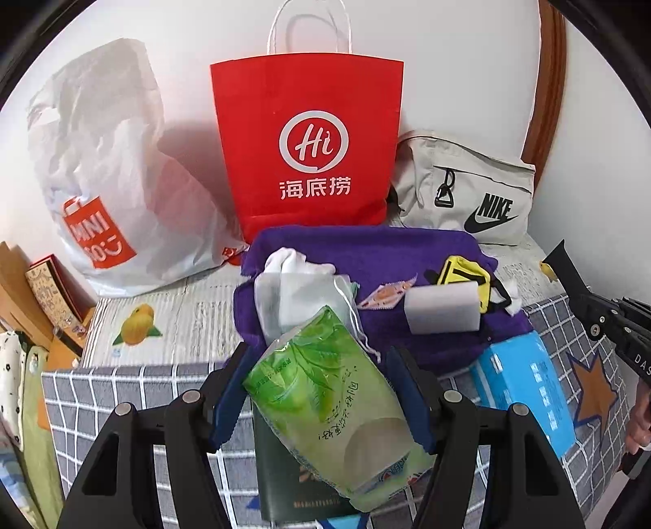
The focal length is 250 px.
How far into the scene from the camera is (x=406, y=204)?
392mm

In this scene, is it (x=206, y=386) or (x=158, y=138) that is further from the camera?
(x=158, y=138)

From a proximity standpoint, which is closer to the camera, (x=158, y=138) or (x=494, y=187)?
(x=158, y=138)

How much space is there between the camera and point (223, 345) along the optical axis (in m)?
0.264

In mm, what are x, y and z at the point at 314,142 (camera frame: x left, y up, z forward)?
(9, 171, 271)

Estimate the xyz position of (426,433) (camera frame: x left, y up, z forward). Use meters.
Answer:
(-0.034, -0.049, 0.066)

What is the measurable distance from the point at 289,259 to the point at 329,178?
5.17 inches

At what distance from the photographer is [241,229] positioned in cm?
36.3

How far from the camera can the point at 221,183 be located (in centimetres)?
38.4

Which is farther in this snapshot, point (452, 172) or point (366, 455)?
point (452, 172)

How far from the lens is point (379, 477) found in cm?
8.0

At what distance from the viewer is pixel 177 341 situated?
26.2 centimetres

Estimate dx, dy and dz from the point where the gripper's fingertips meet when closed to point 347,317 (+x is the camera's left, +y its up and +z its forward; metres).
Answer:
(-0.028, -0.002, 0.135)

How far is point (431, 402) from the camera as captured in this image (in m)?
0.073

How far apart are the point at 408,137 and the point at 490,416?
1.305 feet

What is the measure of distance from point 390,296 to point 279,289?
0.136 metres

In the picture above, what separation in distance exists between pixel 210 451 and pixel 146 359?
25.3 centimetres

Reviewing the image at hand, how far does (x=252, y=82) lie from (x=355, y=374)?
0.294 metres

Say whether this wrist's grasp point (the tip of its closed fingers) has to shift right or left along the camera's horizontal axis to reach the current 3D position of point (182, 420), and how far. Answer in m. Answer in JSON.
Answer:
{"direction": "left", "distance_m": 0.043}

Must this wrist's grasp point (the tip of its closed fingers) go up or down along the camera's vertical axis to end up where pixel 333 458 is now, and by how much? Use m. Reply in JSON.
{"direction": "down", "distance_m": 0.038}

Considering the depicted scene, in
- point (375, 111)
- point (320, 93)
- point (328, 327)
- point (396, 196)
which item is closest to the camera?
point (328, 327)

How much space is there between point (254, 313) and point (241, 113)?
8.98 inches

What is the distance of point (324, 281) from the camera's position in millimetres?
275

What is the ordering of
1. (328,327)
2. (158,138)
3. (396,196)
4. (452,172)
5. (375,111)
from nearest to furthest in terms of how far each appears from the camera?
(328,327)
(158,138)
(375,111)
(452,172)
(396,196)

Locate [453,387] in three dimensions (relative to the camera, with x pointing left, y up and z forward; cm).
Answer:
(-14.6, -11.5, 23.1)

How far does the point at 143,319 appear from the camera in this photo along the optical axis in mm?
277

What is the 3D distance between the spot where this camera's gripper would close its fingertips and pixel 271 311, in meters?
0.127
